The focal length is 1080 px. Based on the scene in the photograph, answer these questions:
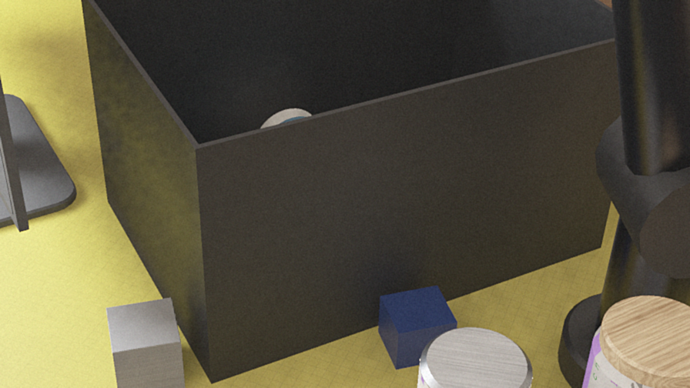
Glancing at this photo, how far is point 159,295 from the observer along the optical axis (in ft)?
2.99

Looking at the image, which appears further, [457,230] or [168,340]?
[457,230]

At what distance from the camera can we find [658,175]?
707mm

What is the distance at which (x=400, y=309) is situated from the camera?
2.782 feet

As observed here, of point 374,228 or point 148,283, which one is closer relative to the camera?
point 374,228

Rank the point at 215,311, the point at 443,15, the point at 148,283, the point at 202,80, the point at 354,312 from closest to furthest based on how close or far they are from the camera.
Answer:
1. the point at 215,311
2. the point at 354,312
3. the point at 148,283
4. the point at 202,80
5. the point at 443,15

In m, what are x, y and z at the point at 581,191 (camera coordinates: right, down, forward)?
(0.202, -0.002, 0.919)

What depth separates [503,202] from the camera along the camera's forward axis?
2.882 ft

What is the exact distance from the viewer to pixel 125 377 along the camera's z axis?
805 mm

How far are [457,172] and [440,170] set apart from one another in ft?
0.06

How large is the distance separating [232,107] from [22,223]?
275mm

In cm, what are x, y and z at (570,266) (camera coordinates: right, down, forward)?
(20.0, 6.5, 95.7)

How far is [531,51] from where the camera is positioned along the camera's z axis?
98.9cm

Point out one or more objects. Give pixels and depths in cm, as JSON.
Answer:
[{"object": "cube", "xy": [146, 345], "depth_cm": 79.4}, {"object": "block", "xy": [413, 323], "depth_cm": 83.6}]

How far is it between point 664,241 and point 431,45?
43.9 centimetres

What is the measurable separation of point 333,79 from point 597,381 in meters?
0.47

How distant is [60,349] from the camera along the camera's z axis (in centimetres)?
85.8

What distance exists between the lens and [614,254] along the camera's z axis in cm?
78.7
